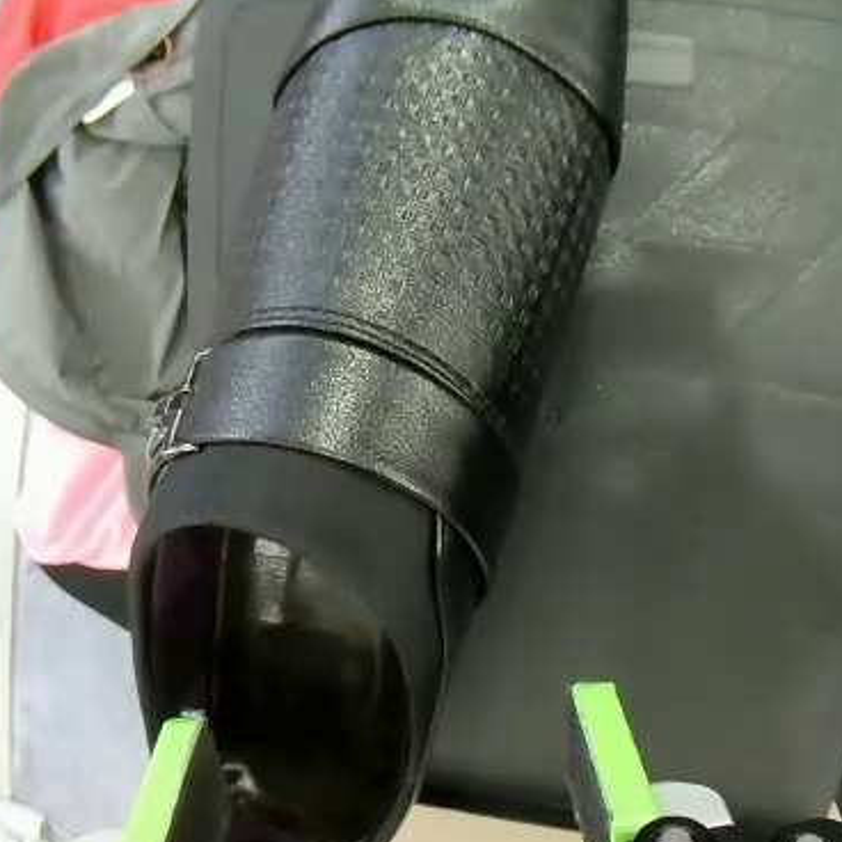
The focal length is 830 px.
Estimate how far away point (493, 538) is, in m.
0.162
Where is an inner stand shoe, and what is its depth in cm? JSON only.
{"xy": [335, 451], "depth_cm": 14.1}
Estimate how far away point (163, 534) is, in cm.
14.9
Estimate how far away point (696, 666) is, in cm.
22.7
